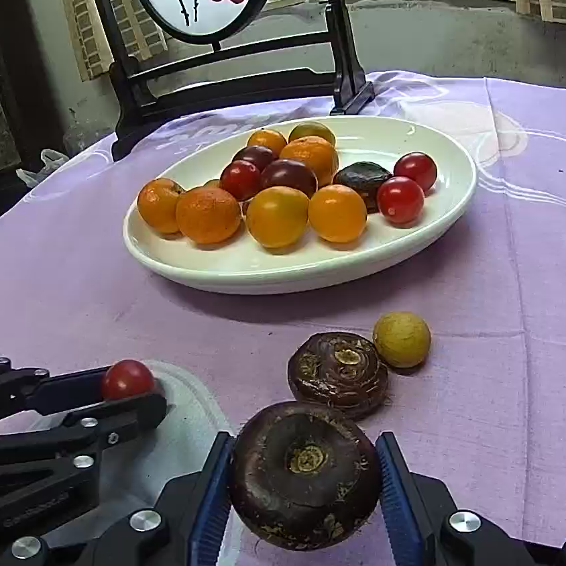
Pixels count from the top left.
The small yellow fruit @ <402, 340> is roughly 26mm across.
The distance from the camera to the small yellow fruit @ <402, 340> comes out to 176mm.
